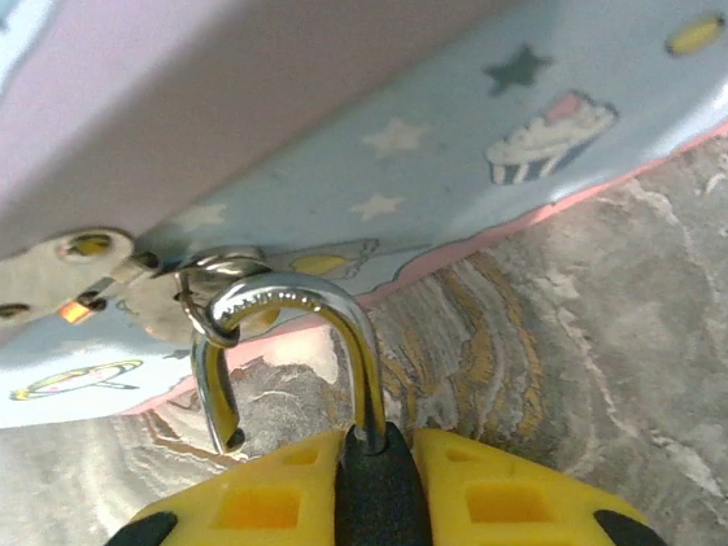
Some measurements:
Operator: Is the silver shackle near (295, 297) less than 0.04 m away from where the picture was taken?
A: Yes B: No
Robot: B
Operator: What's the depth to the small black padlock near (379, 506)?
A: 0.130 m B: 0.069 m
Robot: B
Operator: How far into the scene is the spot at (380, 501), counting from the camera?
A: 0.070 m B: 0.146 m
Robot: A
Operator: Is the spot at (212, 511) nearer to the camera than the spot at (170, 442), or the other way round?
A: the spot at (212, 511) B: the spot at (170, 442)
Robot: A
